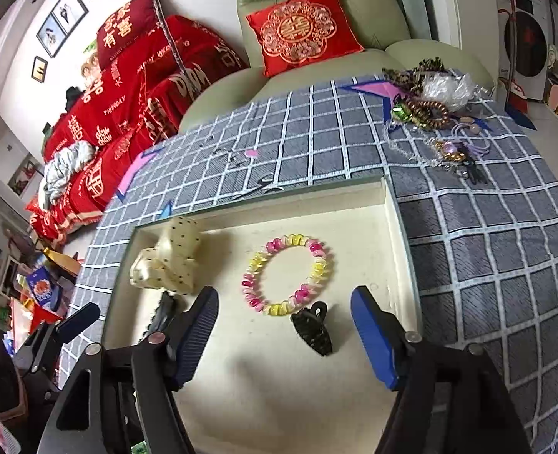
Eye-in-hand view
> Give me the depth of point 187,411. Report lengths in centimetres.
14.6 centimeters
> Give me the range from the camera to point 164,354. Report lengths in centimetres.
7.0 centimeters
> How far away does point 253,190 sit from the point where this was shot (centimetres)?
26.3 centimeters
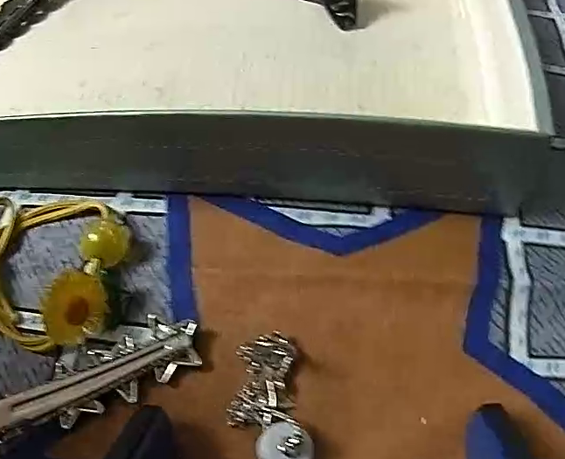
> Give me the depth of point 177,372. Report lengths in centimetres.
12.9 centimeters
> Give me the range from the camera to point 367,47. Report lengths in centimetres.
19.5 centimeters
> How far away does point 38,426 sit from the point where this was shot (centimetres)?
12.2 centimeters
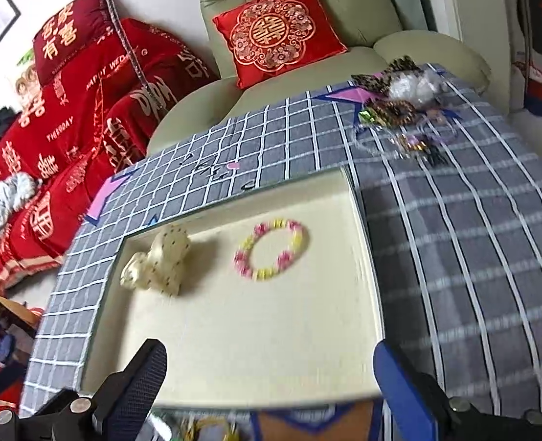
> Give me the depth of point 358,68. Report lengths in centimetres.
75.0 centimeters
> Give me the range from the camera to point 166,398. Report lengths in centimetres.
22.4 centimeters
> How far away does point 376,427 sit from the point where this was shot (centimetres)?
15.4 centimeters
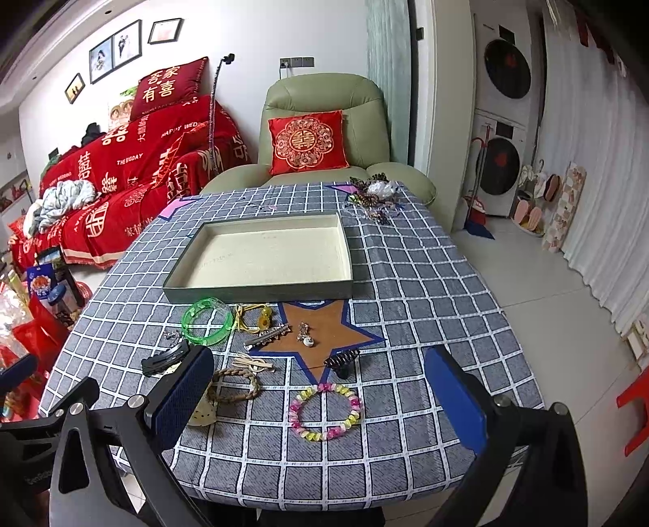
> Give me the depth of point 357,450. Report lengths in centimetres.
19.6 centimeters
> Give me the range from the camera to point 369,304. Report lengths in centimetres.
34.1 centimeters
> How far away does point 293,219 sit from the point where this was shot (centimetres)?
49.4 centimeters
